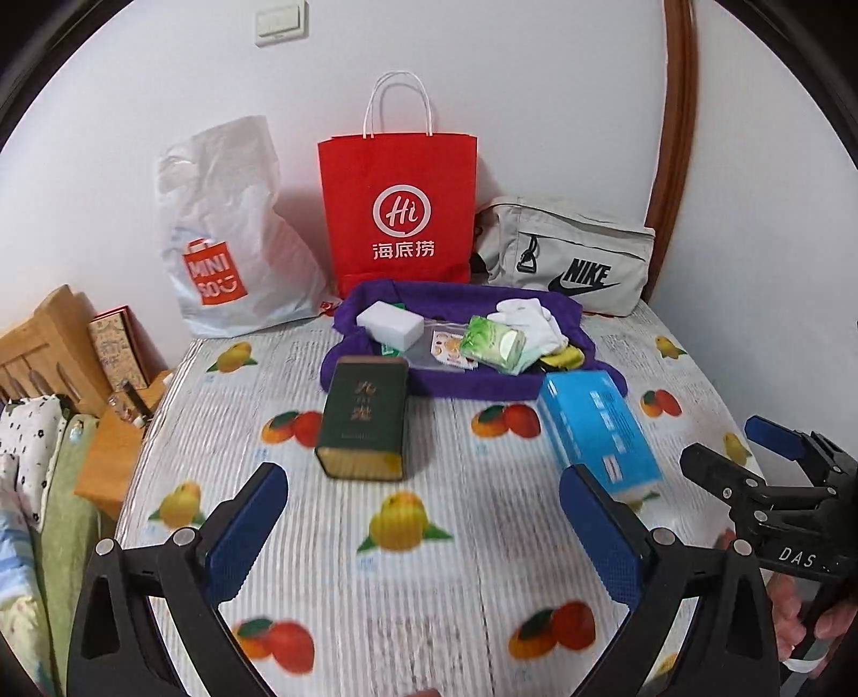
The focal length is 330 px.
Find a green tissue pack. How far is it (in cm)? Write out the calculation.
Pixel: (494, 343)
Edge pixels: (464, 333), (520, 355)
Size in the image = √((520 − 464)² + (355 − 333)²) = 60 px
Real size ≈ 7.8 cm
Distance = focal length × real size ÷ size in the image = 330 × 7.8 ÷ 60 = 42.9 cm
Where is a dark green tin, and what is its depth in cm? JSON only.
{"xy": [365, 419], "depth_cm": 29.7}
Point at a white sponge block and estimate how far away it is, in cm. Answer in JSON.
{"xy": [389, 325], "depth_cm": 42.8}
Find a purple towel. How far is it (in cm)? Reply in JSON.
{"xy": [472, 381], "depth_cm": 37.8}
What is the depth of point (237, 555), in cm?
6.9
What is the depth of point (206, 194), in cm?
29.6
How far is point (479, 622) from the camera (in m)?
0.217
